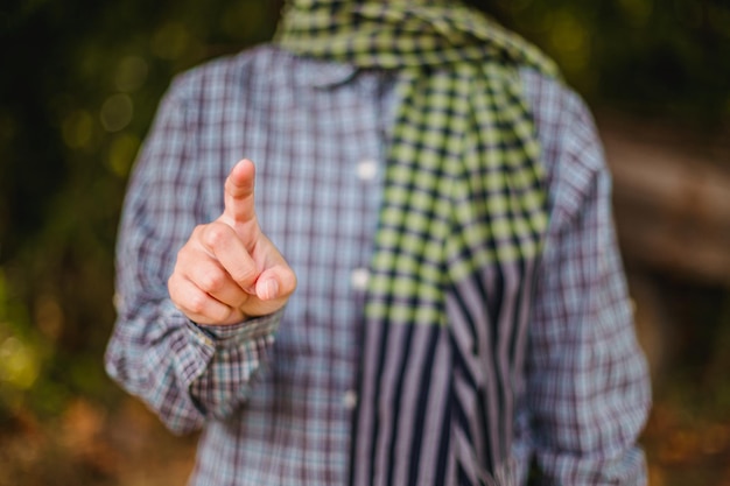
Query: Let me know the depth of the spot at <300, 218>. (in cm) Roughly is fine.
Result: I'd say 110 centimeters.
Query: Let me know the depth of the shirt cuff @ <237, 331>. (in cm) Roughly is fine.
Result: I'd say 97 centimeters.
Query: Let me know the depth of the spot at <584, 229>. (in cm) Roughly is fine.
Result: I'd say 113 centimeters.
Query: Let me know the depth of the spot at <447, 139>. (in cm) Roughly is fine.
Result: I'd say 113 centimeters.
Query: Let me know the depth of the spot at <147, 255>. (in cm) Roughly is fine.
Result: I'd say 109 centimeters.
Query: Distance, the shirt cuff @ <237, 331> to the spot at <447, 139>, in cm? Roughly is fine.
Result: About 31 centimeters apart.
